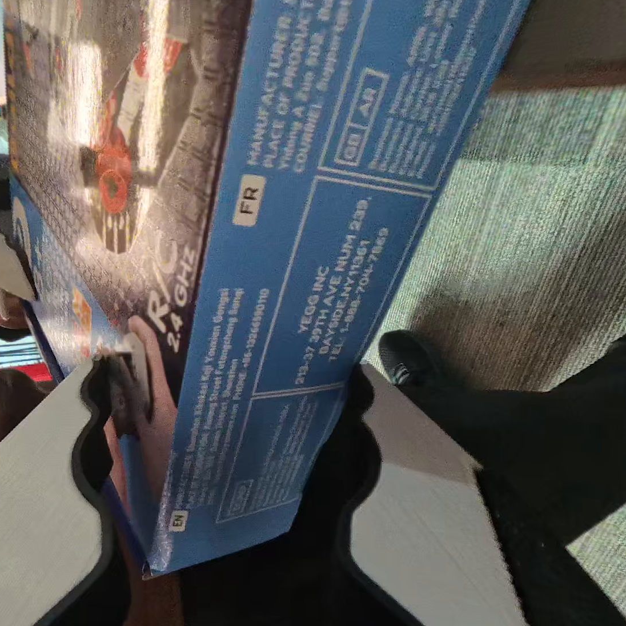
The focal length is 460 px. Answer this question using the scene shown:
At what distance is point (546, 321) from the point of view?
0.83 m

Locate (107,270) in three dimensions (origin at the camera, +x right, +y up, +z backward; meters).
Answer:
(-0.065, 0.012, -0.139)

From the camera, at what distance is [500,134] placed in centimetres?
89.3

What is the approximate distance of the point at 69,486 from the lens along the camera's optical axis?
2.91 inches

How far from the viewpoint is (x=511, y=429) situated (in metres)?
0.41

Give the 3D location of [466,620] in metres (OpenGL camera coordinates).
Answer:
(0.021, -0.043, -0.062)

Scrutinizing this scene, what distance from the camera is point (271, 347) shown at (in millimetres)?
112

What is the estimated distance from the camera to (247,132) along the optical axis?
3.50 inches

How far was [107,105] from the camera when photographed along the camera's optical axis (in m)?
0.14

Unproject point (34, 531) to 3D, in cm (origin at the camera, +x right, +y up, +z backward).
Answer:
(-4.6, -3.6, -6.3)

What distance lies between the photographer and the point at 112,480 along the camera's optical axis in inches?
5.66

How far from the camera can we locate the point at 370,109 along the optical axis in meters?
0.10
